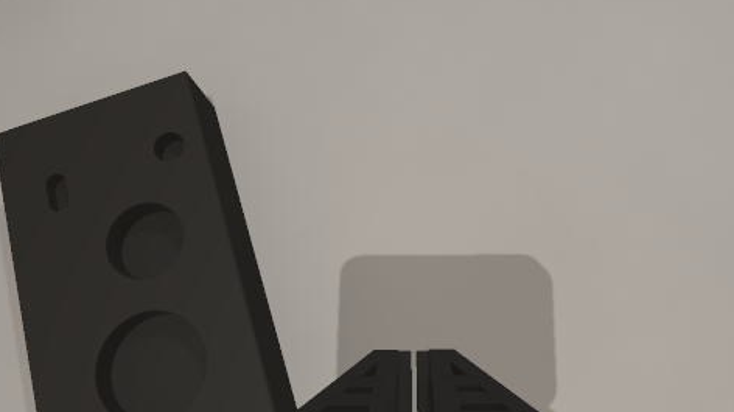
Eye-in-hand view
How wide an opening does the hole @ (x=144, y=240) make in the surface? Approx. 2.1 centimeters.
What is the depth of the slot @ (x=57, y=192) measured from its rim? Approx. 0.4 centimeters.
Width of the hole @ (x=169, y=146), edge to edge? Approx. 0.9 centimeters.
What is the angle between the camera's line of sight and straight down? Approx. 20 degrees.
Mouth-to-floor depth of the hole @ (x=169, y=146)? Approx. 0.5 centimeters.
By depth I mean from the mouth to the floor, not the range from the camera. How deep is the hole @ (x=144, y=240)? Approx. 0.8 centimeters.
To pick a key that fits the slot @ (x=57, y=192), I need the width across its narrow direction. Approx. 0.6 centimeters.
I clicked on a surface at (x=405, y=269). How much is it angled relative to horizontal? Approx. 0 degrees.
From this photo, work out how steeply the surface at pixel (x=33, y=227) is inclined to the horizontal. Approx. 0 degrees.
